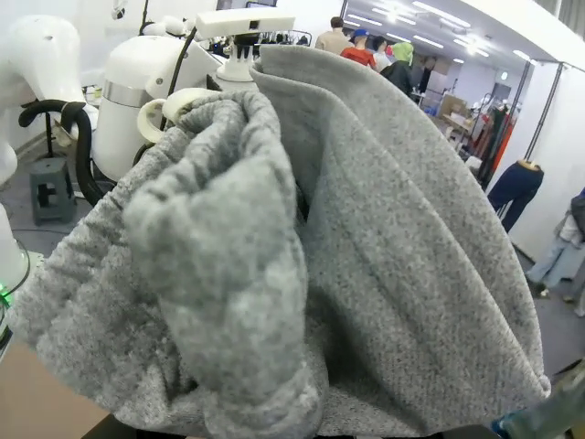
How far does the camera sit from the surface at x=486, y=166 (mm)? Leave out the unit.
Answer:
4085
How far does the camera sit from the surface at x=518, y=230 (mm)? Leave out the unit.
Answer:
3060
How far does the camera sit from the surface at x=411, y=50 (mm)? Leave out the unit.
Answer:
3339
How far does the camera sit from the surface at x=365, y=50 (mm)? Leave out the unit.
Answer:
3455
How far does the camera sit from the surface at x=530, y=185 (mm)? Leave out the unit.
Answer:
2377
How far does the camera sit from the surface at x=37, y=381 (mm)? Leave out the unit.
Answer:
418
